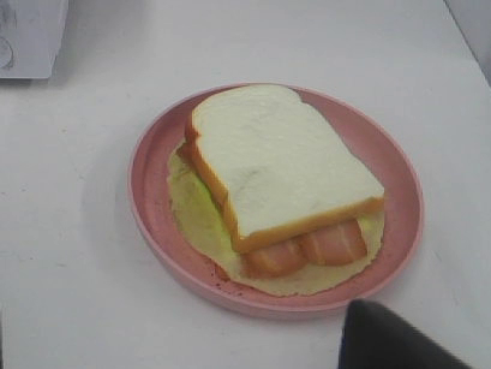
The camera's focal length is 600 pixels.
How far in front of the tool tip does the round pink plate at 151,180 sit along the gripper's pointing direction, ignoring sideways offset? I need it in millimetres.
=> 328mm
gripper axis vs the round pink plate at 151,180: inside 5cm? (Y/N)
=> N
